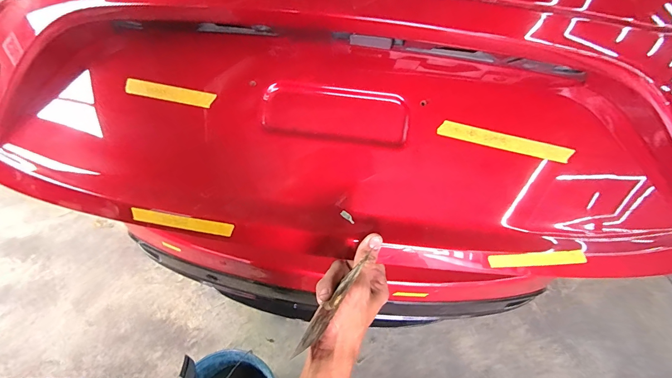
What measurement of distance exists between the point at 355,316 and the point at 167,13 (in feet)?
1.222

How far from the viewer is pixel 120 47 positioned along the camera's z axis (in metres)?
0.419

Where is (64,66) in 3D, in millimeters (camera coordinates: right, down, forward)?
(-347, -157, 421)

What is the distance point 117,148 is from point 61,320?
1421 mm

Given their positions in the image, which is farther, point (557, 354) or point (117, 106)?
point (557, 354)

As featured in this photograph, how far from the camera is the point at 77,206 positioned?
0.444m

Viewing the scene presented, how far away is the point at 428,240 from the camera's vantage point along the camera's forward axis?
39.9cm

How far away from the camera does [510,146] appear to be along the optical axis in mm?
400

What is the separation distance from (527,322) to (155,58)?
1.782 m

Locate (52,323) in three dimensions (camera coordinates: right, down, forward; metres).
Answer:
(-1.188, 0.561, 1.377)

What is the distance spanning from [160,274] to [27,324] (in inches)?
20.76

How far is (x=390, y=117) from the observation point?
15.72 inches

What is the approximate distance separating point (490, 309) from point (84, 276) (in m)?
1.686

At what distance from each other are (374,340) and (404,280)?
62.5 centimetres

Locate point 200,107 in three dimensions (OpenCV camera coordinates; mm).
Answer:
(-171, -103, 415)

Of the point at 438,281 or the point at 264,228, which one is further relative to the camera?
the point at 438,281

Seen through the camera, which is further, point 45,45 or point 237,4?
point 45,45

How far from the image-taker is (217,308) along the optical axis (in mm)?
1420

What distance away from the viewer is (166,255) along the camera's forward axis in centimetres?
105.4

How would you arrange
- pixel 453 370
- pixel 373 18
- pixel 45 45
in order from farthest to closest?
pixel 453 370 → pixel 45 45 → pixel 373 18

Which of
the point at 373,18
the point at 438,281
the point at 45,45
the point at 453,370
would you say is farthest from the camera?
the point at 453,370

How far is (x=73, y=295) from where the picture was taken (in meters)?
1.442

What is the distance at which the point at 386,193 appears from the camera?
1.352 feet
